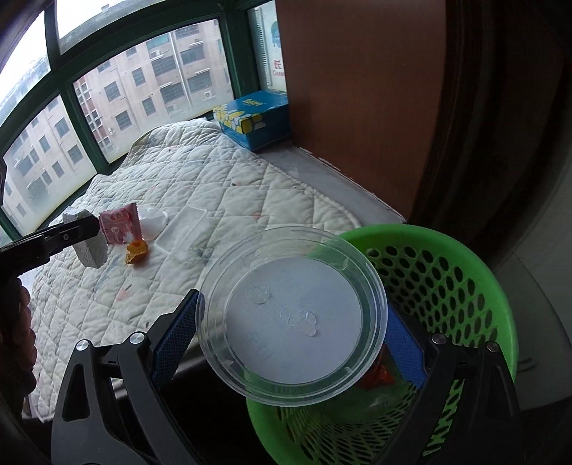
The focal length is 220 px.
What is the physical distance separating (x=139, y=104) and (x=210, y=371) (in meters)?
0.825

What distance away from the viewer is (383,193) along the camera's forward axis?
306 millimetres

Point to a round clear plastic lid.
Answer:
(291, 318)

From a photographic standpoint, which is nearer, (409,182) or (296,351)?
(296,351)

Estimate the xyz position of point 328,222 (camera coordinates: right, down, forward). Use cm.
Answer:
(5.5, -1.2, 29.6)

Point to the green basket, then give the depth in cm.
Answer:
(447, 275), 20.7 cm

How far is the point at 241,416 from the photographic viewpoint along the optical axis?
0.274 metres

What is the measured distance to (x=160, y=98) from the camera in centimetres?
58.7

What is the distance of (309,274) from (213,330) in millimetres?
61

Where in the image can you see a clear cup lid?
[154,220]

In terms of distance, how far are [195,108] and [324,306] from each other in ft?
2.809

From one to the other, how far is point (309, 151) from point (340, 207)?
171 millimetres

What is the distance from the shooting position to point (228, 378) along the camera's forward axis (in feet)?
0.285

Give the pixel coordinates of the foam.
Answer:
(92, 254)

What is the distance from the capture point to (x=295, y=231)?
0.419 feet

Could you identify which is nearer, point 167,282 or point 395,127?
point 395,127

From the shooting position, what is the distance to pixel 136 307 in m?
0.244

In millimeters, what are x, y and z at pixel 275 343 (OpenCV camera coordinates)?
(-6, 57, 101)

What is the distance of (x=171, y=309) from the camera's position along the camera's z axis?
23.7cm

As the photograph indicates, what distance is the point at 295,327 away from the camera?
106 millimetres

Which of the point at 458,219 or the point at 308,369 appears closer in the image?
the point at 308,369
